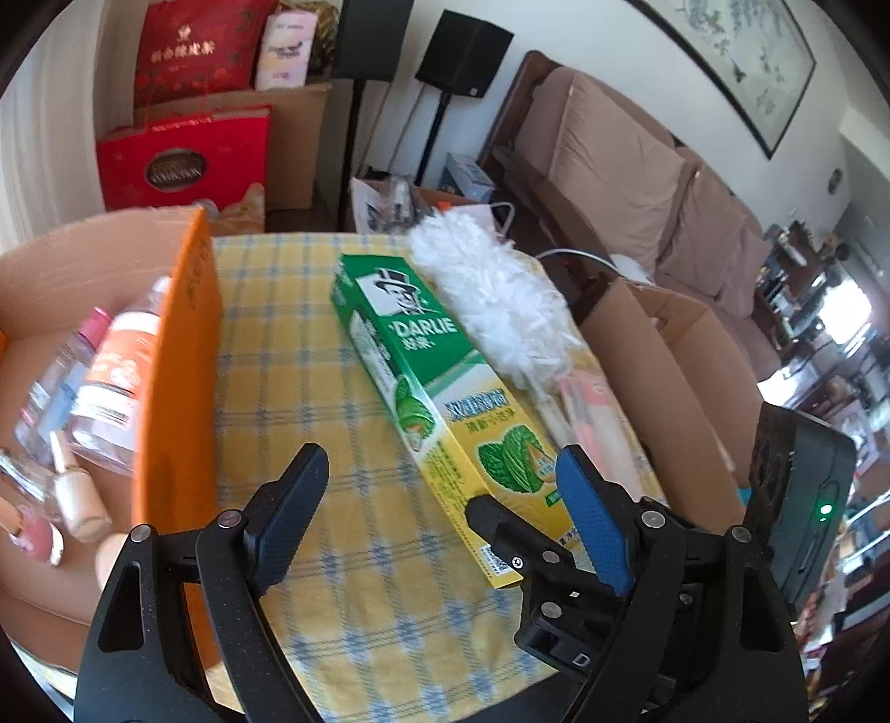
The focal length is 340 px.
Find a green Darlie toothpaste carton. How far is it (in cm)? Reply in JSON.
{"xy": [468, 435], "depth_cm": 16.8}
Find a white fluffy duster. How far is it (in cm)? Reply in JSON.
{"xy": [514, 315], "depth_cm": 22.4}
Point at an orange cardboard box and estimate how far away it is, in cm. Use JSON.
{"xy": [165, 247], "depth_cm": 17.1}
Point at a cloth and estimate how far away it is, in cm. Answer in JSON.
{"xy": [387, 621], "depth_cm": 14.3}
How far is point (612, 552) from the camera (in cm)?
6.7
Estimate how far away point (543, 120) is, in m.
0.77
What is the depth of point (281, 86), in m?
0.43
